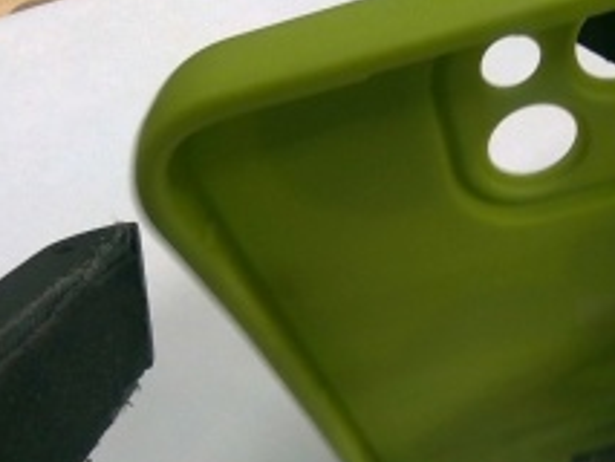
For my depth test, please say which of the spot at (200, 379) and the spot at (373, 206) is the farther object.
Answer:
the spot at (200, 379)
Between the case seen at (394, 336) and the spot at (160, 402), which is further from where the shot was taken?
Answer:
the spot at (160, 402)
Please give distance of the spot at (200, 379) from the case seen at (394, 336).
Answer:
128 mm
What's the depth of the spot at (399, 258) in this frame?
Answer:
106 mm
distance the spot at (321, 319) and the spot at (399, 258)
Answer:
19 mm
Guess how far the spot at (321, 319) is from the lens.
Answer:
113 mm
